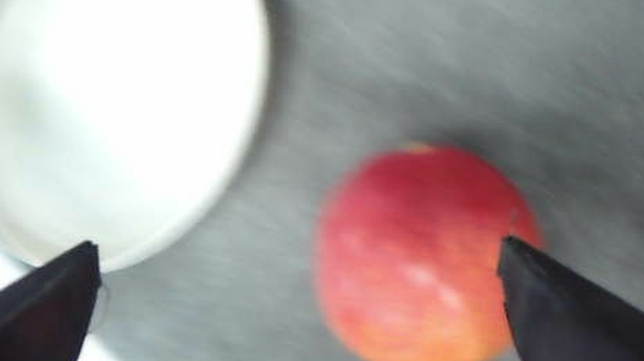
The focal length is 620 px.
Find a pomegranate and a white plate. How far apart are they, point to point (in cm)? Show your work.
Pomegranate: pixel (416, 223), depth ≈ 20.4 cm
White plate: pixel (117, 64), depth ≈ 36.2 cm
Gap in the image plane ≈ 15.7 cm
Depth gap = 36.2 - 20.4 = 15.8 cm
Total distance = √(gap in the image plane² + depth gap²) = √(15.7² + 15.8²) = 22.3 cm
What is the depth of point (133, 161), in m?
0.340
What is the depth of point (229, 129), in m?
0.314
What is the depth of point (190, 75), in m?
0.336
